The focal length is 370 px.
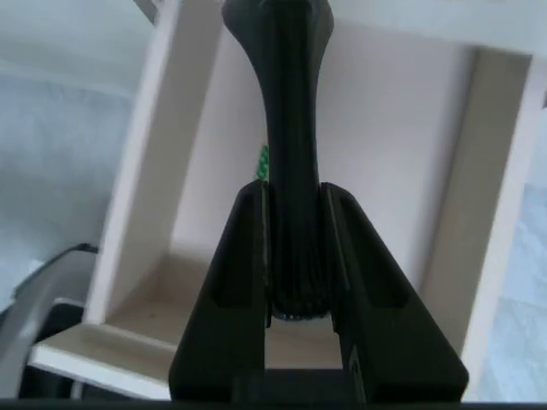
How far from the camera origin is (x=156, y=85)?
0.349 metres

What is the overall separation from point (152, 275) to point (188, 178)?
13.2 cm

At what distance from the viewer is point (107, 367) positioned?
0.326 meters

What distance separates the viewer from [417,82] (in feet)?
1.533

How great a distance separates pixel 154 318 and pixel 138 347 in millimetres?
62

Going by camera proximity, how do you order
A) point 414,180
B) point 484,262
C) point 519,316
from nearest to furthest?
point 484,262 → point 414,180 → point 519,316

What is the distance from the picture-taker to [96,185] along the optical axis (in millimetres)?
919

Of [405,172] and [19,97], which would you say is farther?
[19,97]

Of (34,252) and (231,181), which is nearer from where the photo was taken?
(231,181)

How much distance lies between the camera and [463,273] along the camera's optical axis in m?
0.389

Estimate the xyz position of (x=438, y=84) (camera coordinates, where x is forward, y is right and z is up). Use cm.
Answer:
(46.3, 20.5, 15.0)

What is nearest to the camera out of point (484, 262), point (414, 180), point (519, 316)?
point (484, 262)

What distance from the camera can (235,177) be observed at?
0.489 metres

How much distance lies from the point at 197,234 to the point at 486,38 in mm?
374

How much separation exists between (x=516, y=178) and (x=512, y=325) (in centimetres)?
59.7

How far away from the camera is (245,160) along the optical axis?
492 mm

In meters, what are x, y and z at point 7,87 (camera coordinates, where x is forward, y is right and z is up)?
(0.951, -0.701, 0.311)

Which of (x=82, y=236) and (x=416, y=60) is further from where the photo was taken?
(x=82, y=236)

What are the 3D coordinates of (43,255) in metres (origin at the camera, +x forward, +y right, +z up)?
(0.933, -0.591, -0.131)

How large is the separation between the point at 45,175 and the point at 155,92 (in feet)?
2.485

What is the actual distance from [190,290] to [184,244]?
0.062 metres

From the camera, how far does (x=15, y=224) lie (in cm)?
94.5

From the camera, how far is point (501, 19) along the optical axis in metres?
0.252
